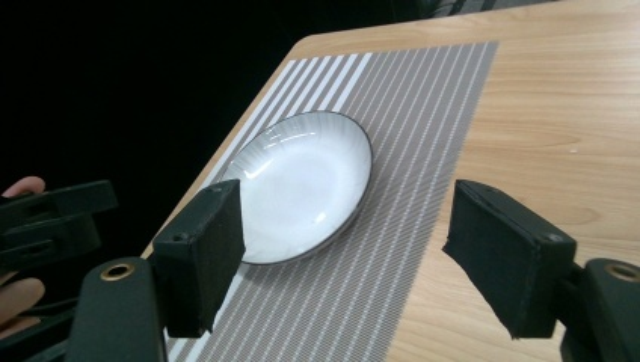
Find the depth of the plate located at (302, 184). Give it in inches. Roughly is fine. Roughly 14 in
Can you tell how far pixel (349, 266) is from the camera in inches? Roughly is fine. Roughly 11 in
So how far away from us is pixel (470, 177) in this picture in inches? Roughly is fine. Roughly 11 in
For this image, determine the depth of pixel (201, 100). Give it in inches. Roughly is fine. Roughly 36 in
